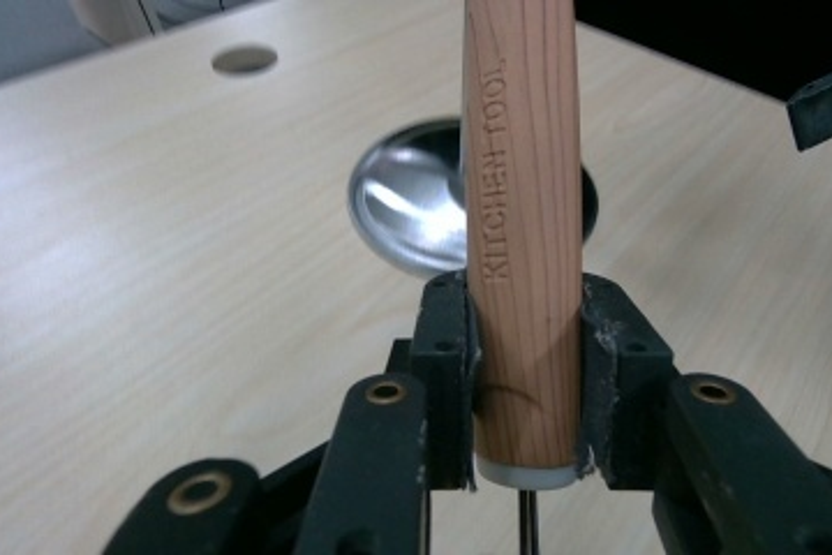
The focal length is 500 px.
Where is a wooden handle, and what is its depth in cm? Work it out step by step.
Position in the image: (521, 126)
Edges: (468, 245), (581, 242)
Size in the image = sqrt((581 - 468)^2 + (245 - 242)^2) = 113 px
True size ≈ 2.0 cm
Depth = focal length * true size / size in the image = 500 * 2.0 / 113 = 8.8 cm
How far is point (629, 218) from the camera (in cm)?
29.6
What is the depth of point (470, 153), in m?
0.090
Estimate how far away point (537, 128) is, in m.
0.086
